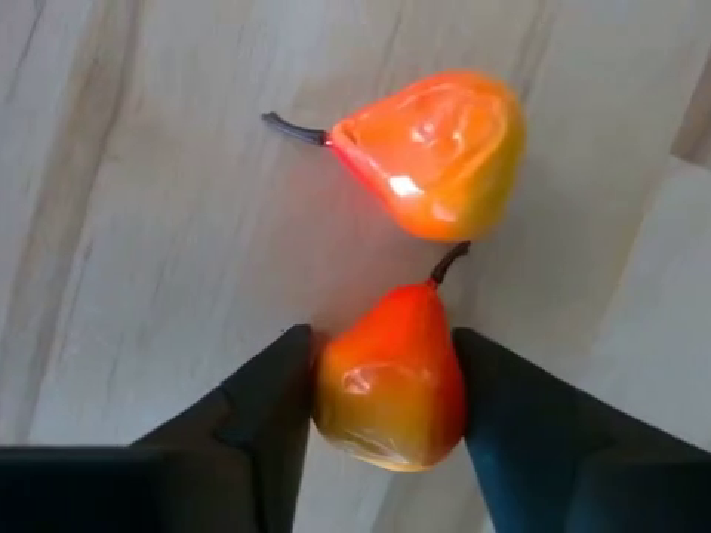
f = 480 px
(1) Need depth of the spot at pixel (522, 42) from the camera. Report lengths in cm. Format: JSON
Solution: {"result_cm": 10.7}
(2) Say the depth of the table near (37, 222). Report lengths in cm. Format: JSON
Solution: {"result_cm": 9.4}
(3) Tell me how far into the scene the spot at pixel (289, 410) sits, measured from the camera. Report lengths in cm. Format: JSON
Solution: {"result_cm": 7.6}
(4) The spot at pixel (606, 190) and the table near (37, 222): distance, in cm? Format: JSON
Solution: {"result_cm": 12.6}
